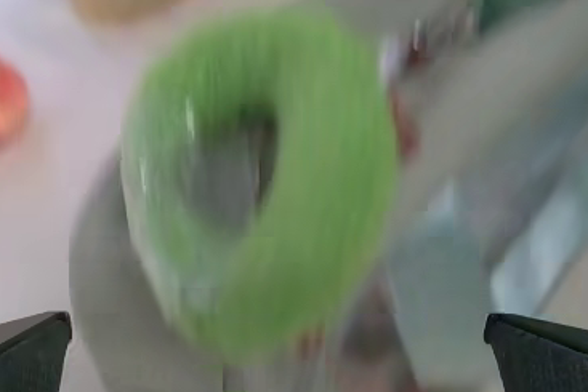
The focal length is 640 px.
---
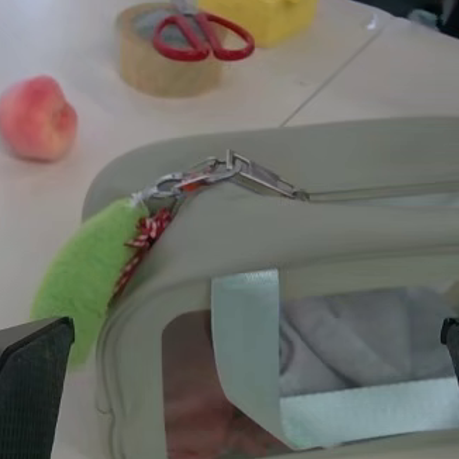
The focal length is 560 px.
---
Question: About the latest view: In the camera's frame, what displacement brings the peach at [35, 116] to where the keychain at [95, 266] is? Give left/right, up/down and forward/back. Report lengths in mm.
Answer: right by 89 mm, down by 121 mm, back by 221 mm

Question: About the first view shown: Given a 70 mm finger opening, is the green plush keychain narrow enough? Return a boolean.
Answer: true

